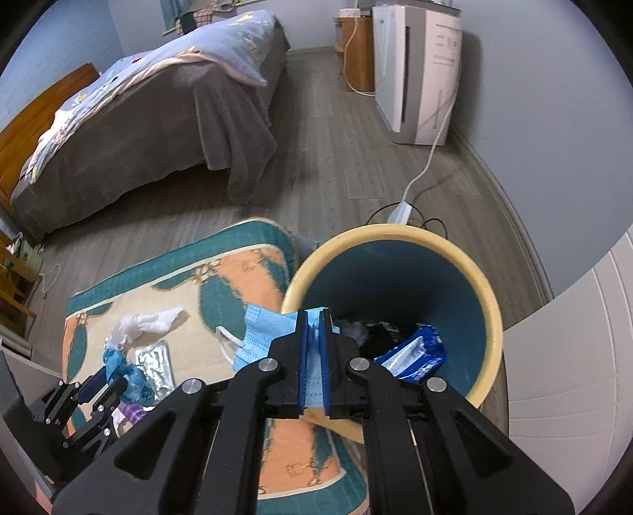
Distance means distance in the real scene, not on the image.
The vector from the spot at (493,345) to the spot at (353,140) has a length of 87.9 cm.
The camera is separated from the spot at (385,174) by 74.8 cm.
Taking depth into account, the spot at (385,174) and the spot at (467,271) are 57.2 cm apart.
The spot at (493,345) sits 20.7 cm from the camera.
